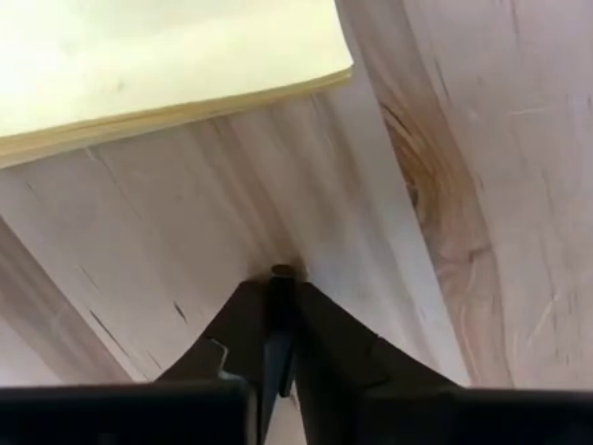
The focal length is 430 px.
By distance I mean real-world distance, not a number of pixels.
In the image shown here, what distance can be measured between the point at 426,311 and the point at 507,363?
3.5cm

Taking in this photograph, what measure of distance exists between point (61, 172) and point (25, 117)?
2.0cm

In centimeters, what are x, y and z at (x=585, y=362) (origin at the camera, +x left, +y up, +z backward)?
(-8.7, -4.2, -13.8)

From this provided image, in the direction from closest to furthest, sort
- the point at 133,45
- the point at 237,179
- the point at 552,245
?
the point at 133,45
the point at 237,179
the point at 552,245

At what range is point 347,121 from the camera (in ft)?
0.31

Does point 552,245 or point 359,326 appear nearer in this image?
point 359,326

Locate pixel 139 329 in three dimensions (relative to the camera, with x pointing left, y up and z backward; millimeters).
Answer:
(42, -28, -110)

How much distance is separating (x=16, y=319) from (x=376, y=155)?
0.325 ft

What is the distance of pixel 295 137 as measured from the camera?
0.10 meters

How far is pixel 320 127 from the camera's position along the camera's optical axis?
0.10m

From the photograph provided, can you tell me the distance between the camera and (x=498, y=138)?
0.10 m

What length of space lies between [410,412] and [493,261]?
82 millimetres

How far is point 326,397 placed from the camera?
7.1cm

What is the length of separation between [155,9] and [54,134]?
0.096ft

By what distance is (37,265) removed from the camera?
9.8 cm

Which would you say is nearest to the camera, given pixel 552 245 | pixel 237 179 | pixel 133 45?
pixel 133 45

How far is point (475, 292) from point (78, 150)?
106mm

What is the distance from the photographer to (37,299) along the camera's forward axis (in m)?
0.10

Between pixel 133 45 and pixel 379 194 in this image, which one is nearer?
pixel 133 45

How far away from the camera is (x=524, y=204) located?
11.1 cm

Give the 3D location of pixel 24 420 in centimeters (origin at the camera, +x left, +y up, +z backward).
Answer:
(2.1, -1.6, -3.1)

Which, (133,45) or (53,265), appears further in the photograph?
(53,265)

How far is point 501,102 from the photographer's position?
0.326 feet
